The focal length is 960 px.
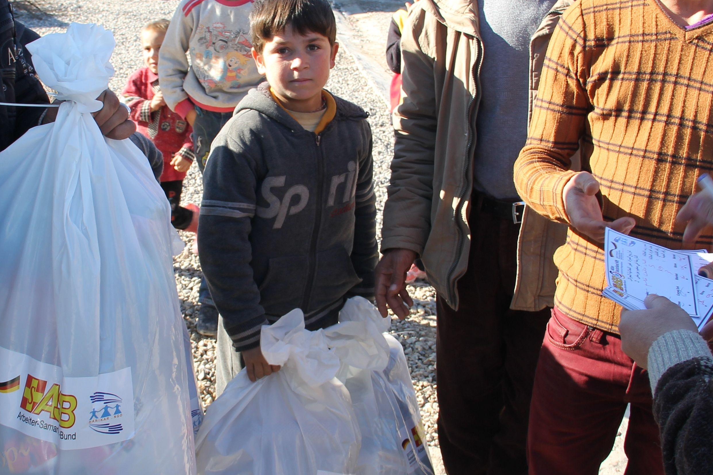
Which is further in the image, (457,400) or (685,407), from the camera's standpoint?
(457,400)

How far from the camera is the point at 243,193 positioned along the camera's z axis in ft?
8.09

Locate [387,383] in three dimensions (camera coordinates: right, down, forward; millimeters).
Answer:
(83, 412, 2734)

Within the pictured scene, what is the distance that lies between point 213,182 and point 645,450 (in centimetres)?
123

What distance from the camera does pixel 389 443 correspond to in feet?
8.76

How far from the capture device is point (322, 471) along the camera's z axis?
2414mm

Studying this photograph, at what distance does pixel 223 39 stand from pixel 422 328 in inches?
65.4

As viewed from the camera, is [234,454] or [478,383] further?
[478,383]

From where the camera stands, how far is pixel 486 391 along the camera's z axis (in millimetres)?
2886

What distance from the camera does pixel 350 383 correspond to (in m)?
2.66

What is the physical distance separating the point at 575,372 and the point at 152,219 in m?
1.04

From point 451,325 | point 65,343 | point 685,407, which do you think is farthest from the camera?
point 451,325

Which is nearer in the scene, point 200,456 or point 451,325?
point 200,456

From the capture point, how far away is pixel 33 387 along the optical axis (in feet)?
5.23

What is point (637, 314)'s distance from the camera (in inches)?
57.5

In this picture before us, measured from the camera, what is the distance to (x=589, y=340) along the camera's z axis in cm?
222

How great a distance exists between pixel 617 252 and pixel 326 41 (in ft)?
3.67

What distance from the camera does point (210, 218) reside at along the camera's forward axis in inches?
96.7

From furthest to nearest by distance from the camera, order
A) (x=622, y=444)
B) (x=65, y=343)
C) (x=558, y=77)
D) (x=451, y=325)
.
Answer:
(x=622, y=444), (x=451, y=325), (x=558, y=77), (x=65, y=343)

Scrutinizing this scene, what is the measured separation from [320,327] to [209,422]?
1.46 feet

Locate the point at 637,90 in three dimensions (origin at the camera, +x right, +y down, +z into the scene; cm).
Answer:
(60, -32, 214)

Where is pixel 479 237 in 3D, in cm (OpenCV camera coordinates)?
(34, 0, 273)

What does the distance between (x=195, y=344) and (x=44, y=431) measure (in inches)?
104
